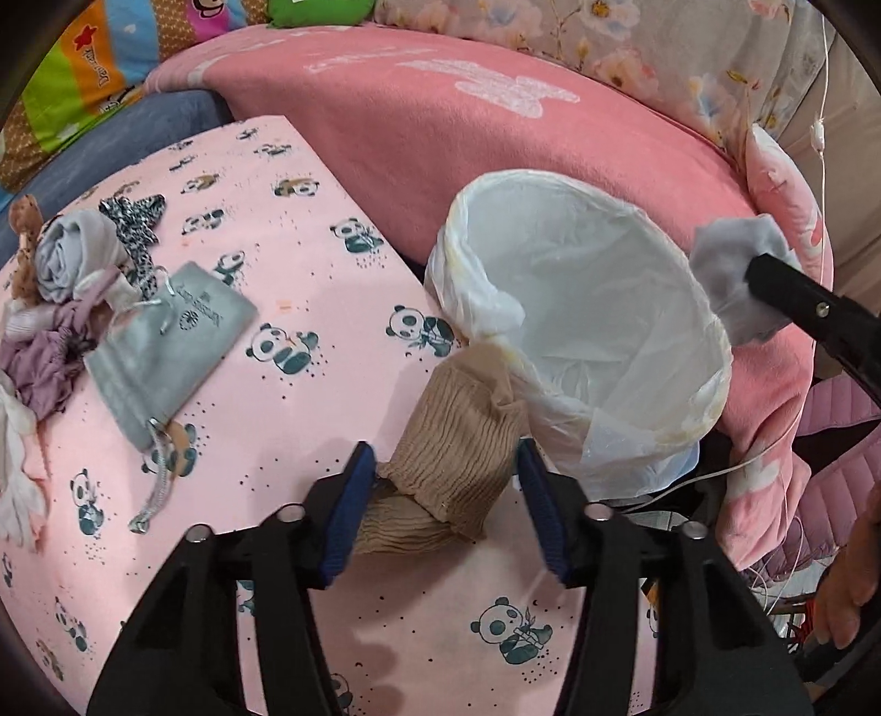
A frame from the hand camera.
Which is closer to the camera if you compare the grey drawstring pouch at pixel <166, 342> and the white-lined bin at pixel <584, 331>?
Measured from the camera, the closer of the grey drawstring pouch at pixel <166, 342> and the white-lined bin at pixel <584, 331> is the grey drawstring pouch.
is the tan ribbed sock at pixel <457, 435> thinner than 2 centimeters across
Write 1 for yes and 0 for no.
0
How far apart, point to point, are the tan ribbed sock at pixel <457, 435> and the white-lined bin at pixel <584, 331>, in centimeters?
From the tan ribbed sock at pixel <457, 435> to the white-lined bin at pixel <584, 331> it is 30.7 centimeters.
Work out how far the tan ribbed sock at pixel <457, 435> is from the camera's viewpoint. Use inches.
Along the camera's viewing axis, the tan ribbed sock at pixel <457, 435> is 4.6 inches out.
